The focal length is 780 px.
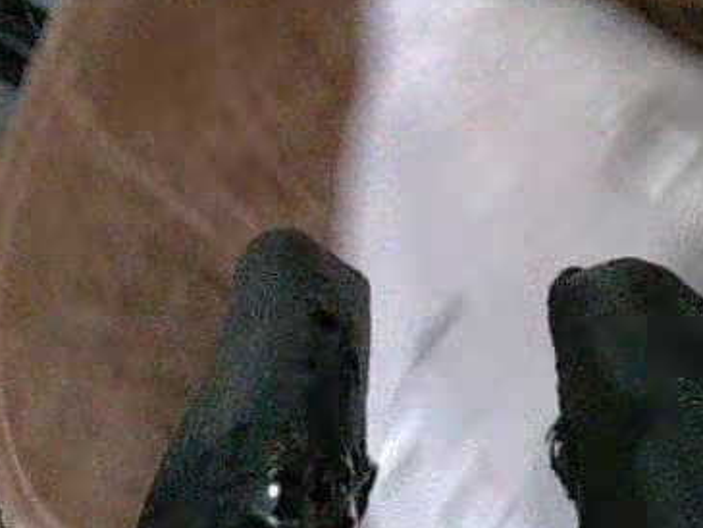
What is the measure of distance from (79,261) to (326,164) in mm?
209

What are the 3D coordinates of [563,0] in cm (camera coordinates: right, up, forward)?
(9.3, 11.5, 33.3)

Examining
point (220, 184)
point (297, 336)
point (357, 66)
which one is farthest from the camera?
point (220, 184)

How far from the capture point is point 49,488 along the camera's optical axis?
0.61m

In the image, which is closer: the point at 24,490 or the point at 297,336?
the point at 297,336

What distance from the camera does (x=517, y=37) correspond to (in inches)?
12.62

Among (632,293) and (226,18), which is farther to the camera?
(226,18)

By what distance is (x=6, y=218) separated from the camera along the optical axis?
58.9 cm

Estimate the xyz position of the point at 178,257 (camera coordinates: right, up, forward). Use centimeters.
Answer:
(-12.3, 0.5, 57.1)

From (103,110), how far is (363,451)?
1.659ft

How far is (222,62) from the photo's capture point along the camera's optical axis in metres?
0.47

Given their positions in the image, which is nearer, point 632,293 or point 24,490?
point 632,293

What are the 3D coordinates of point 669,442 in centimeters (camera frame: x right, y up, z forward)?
(2.6, -1.5, 6.4)

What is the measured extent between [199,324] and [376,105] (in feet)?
0.81

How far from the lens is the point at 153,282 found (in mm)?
580

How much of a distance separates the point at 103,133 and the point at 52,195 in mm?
65

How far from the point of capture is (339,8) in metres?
0.42

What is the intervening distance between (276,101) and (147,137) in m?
0.11

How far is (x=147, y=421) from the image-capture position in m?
0.61

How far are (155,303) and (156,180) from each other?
9.7 centimetres

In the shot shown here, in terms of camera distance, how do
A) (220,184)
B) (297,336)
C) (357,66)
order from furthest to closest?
(220,184) → (357,66) → (297,336)

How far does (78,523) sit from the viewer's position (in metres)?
0.62

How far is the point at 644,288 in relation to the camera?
0.275 ft
